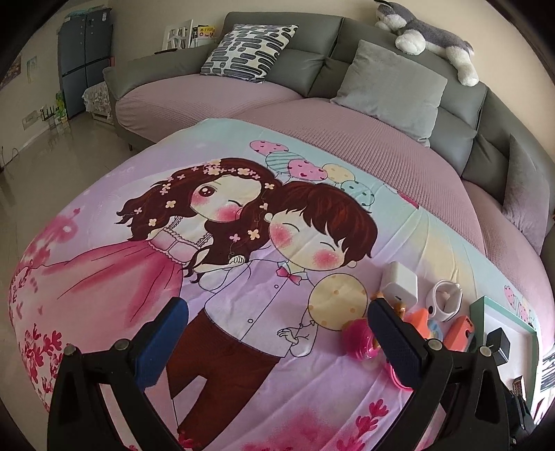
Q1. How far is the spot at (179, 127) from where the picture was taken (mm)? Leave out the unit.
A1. 570

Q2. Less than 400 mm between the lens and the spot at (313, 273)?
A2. yes

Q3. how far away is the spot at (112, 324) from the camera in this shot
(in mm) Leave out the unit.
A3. 140

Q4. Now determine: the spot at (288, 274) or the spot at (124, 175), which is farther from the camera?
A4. spot at (124, 175)

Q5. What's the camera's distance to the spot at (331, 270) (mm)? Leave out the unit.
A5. 222

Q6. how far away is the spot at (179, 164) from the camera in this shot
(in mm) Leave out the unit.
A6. 283

